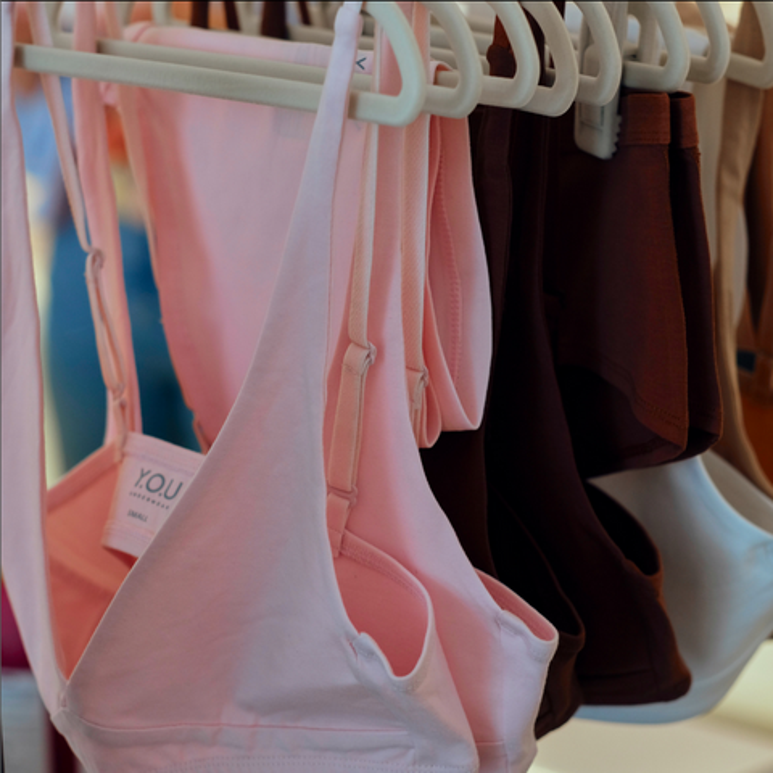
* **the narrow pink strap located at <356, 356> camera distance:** 47.4 cm
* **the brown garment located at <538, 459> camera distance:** 54.2 cm
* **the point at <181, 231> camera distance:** 59.8 cm
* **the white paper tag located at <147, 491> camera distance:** 56.0 cm
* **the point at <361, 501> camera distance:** 50.1 cm
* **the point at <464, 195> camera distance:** 48.5 cm
